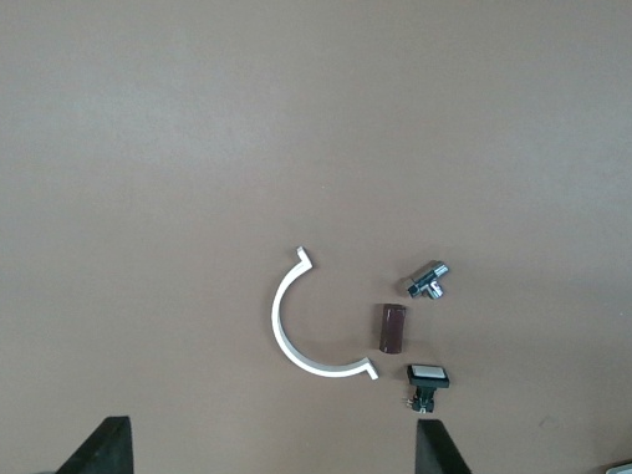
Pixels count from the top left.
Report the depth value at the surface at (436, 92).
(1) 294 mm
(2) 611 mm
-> (2) 611 mm
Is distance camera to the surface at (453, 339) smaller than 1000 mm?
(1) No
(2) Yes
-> (2) Yes
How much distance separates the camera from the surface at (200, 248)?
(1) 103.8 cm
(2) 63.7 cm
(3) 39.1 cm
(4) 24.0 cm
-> (2) 63.7 cm
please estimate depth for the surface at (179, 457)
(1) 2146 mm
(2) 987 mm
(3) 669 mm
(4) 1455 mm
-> (3) 669 mm
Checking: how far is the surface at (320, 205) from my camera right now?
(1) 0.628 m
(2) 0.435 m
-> (1) 0.628 m
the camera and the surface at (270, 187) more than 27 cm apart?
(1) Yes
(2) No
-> (1) Yes
